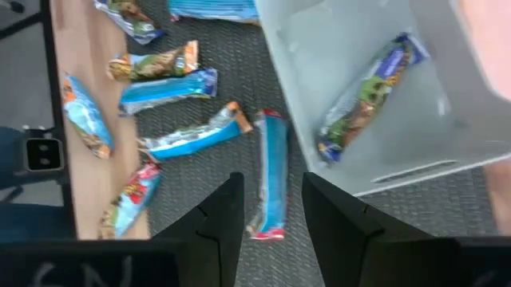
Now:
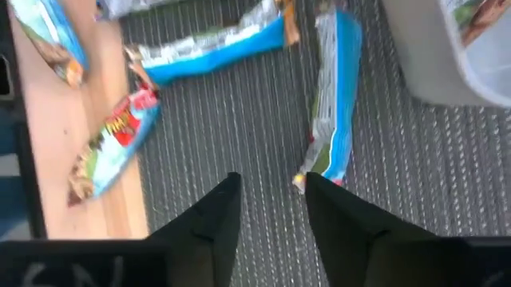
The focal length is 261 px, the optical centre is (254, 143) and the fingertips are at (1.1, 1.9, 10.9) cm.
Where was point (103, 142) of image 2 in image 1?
[122, 201]
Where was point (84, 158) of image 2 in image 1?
[109, 212]
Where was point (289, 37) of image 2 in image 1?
[243, 130]
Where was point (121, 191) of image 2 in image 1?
[134, 235]
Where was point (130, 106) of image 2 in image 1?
[140, 177]
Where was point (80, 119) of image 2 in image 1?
[106, 183]
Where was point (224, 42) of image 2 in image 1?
[199, 137]
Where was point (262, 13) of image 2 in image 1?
[221, 118]
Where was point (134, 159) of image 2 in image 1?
[143, 212]
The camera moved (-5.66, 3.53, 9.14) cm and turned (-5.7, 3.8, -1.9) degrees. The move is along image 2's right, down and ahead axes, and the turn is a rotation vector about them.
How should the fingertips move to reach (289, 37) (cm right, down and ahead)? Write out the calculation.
Same point in image 1: (243, 130)
Lens distortion: small
With the camera's turn undone = (243, 130) rotated by (5.7, -3.8, 1.9) degrees = (226, 103)
Shift in y = 103 - 37 = 66 px
Pixels from centre = 103 - 143 = -40 px
Depth = (focal length * move down - pixels from centre * move ahead) / shift = (261 * 3.53 - (-40) * 9.14) / 66 = (921.33 - (-365.6)) / 66 = 1286.93 / 66 = 19.5 cm
Right of the camera = (x - centre x) * depth / focal length = (289 - 254) * 19.5 / 261 = 2.6 cm
Down from the camera = (y - centre y) * depth / focal length = (37 - 143) * 19.5 / 261 = -7.9 cm
From the fingertips = (right, down, depth) - fingertips = (2.6, -7.9, 19.5) - (1.1, 1.9, 10.9) = (1.5, -9.8, 8.6) cm
Would closing now pinch that exact spot? no
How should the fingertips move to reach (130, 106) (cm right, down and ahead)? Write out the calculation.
Same point in image 1: (140, 177)
Lens distortion: small
With the camera's turn undone = (140, 177) rotated by (5.7, -3.8, 1.9) degrees = (119, 147)
Shift in y = 147 - 106 = 41 px
Pixels from centre = 147 - 143 = 4 px
Depth = (focal length * move down - pixels from centre * move ahead) / shift = (261 * 3.53 - 4 * 9.14) / 41 = (921.33 - 36.56) / 41 = 884.77 / 41 = 21.6 cm
Right of the camera = (x - centre x) * depth / focal length = (130 - 254) * 21.6 / 261 = -10.3 cm
Down from the camera = (y - centre y) * depth / focal length = (106 - 143) * 21.6 / 261 = -3.1 cm
From the fingertips = (right, down, depth) - fingertips = (-10.3, -3.1, 21.6) - (1.1, 1.9, 10.9) = (-11.4, -5.0, 10.7) cm
Would closing now pinch that exact spot? no
